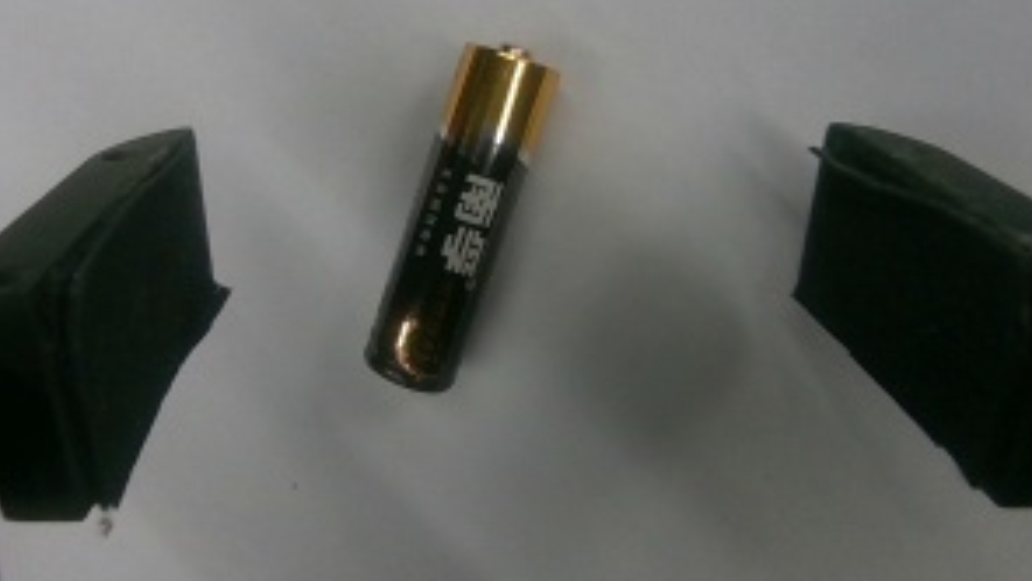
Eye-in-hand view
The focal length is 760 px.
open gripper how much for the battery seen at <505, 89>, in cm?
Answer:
I'd say 1.2 cm.
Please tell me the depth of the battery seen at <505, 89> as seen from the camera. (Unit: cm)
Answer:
Looks like 10.5 cm.
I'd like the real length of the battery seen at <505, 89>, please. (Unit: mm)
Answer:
I make the battery seen at <505, 89> about 49 mm.
